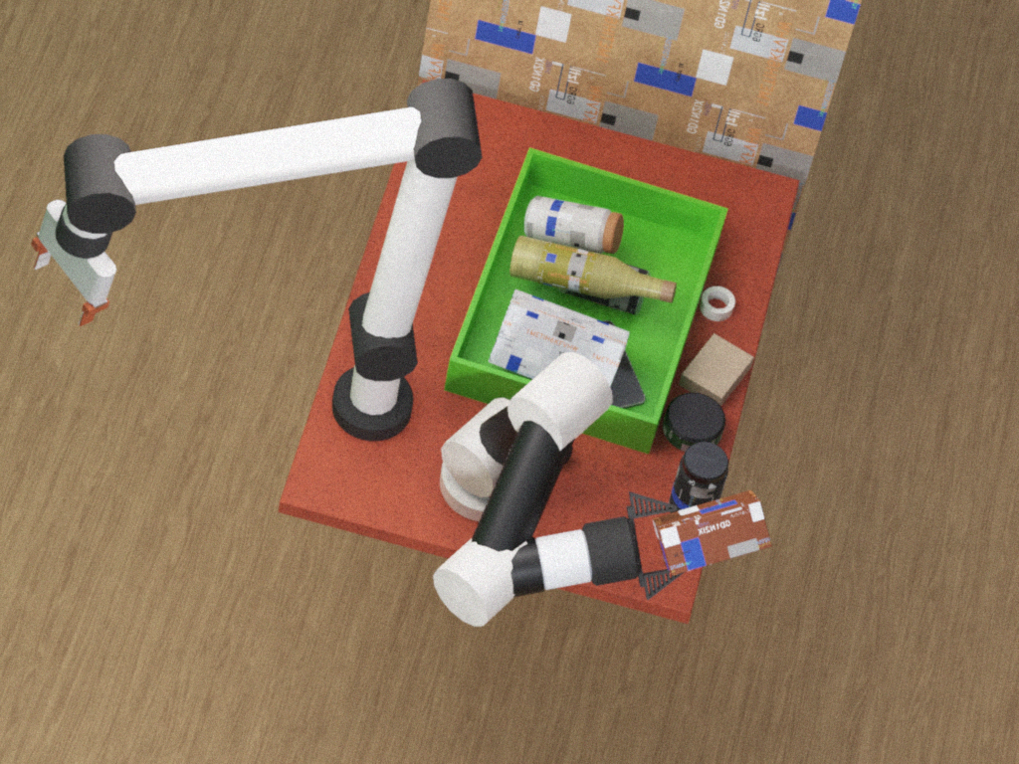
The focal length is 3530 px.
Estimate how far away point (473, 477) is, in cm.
474.8
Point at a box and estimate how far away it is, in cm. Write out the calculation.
Position in the image: (712, 532)
Edges: (659, 547), (763, 517)
Size in pixels = sqrt((763 - 659)^2 + (547 - 517)^2) = 108 px
True size ≈ 14.0 cm
Distance from the camera = focal length * true size / size in pixels = 3530 * 14.0 / 108 = 457.6 cm
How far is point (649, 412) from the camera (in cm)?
495.0
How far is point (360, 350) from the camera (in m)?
4.71
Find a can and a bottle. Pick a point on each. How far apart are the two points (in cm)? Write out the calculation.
Can: pixel (693, 421), depth ≈ 491.1 cm
Bottle: pixel (584, 272), depth ≈ 493.4 cm
Difference across the image ≈ 25.7 cm
Depth difference = 493.4 - 491.1 = 2.3 cm
Distance = sqrt(difference across the image^2 + depth difference^2) = sqrt(25.7^2 + 2.3^2) = 25.8 cm
